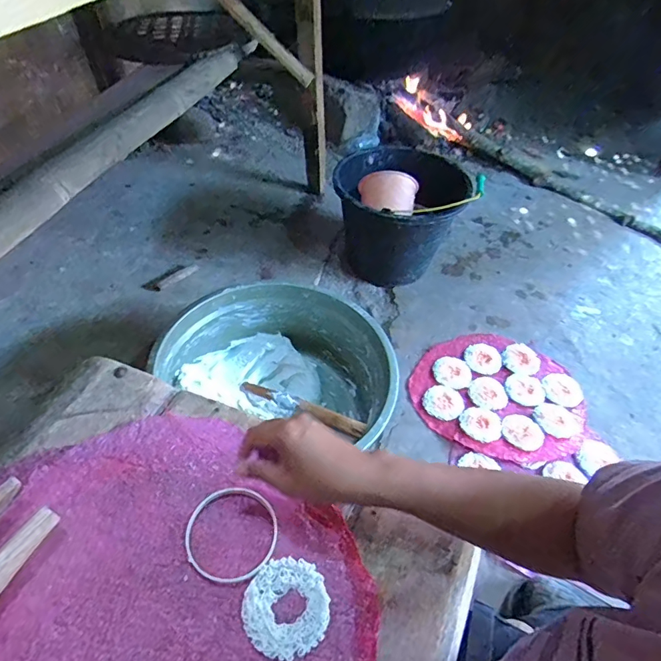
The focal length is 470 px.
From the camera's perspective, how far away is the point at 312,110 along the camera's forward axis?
1.220 meters

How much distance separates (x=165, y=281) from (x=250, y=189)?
471 mm

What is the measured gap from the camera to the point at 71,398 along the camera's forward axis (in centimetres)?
56.4

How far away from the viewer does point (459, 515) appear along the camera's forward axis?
1.393ft

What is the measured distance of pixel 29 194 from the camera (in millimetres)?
755

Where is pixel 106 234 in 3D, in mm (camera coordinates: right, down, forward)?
(-622, -266, 1295)

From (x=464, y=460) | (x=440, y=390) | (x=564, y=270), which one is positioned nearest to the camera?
(x=464, y=460)

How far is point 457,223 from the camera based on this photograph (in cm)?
141.0

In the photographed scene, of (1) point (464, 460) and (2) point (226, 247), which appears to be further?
(2) point (226, 247)

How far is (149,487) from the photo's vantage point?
491mm

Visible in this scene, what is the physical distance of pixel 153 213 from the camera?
4.495 ft

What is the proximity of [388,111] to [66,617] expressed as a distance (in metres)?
1.685

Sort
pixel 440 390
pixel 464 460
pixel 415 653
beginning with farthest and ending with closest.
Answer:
pixel 440 390
pixel 464 460
pixel 415 653

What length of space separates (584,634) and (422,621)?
0.669ft

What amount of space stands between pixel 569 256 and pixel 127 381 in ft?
3.990

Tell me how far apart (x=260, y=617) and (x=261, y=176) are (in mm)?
1340

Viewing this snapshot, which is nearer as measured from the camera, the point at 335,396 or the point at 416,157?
the point at 335,396

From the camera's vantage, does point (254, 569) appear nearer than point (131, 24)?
Yes

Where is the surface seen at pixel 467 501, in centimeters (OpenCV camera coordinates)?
(12.4, 15.5, 42.4)

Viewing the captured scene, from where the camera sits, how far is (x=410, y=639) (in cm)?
42.9

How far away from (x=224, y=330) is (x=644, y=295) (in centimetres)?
111.5

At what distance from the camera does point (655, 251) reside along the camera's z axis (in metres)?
1.379

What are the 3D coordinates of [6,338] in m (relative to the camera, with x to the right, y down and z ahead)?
(-0.711, 0.018, 1.024)
